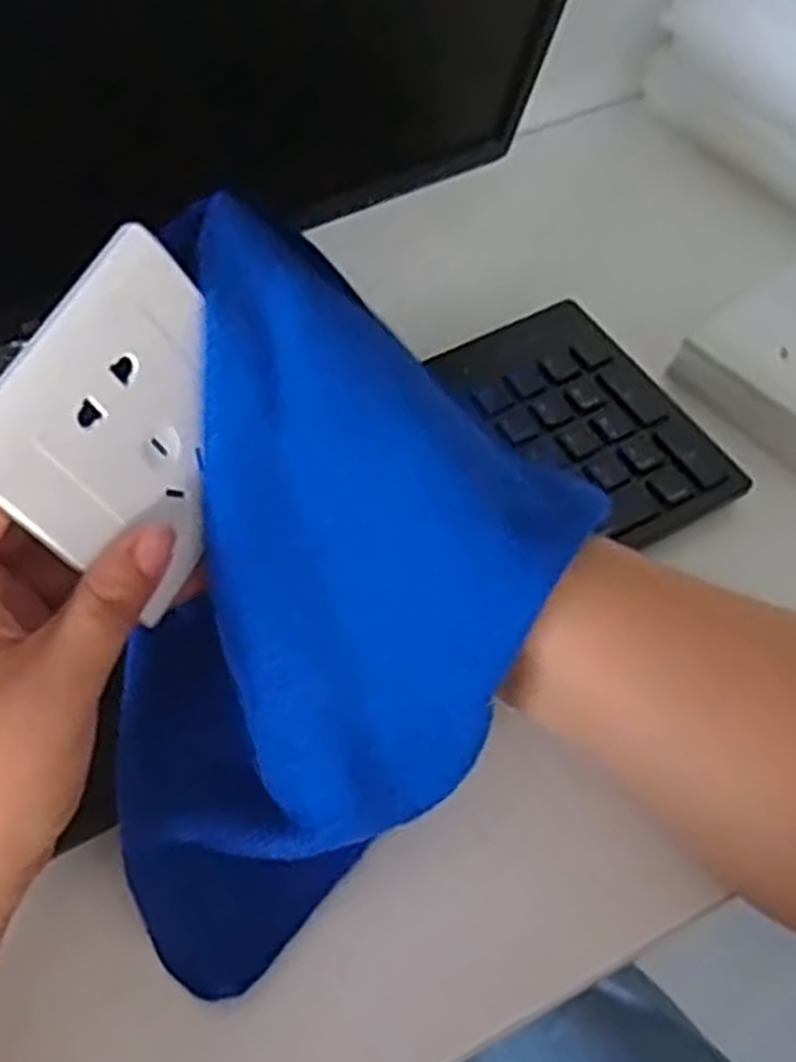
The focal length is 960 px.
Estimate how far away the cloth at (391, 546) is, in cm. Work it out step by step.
Edges: (290, 230), (224, 998)
Actual size: about 24.5 cm
Size in pixels = sqrt((290 - 224)^2 + (998 - 230)^2) = 771 px
Depth = focal length * actual size / size in pixels = 960 * 24.5 / 771 = 30.5 cm
